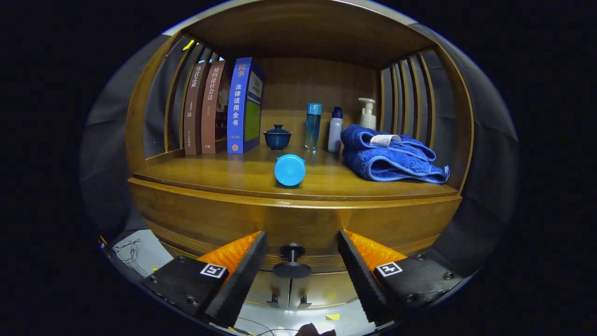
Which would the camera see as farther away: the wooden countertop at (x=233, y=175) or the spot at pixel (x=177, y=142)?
I think the spot at pixel (x=177, y=142).

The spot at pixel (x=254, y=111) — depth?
35.6 cm or so.

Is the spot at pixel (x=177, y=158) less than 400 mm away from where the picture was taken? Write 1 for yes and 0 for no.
1

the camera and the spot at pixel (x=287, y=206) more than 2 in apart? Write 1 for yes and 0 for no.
1

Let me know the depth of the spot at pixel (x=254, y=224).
The spot at pixel (x=254, y=224) sits about 13.0 cm away.

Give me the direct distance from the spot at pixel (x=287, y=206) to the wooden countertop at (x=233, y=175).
It comes to 9.3 cm.

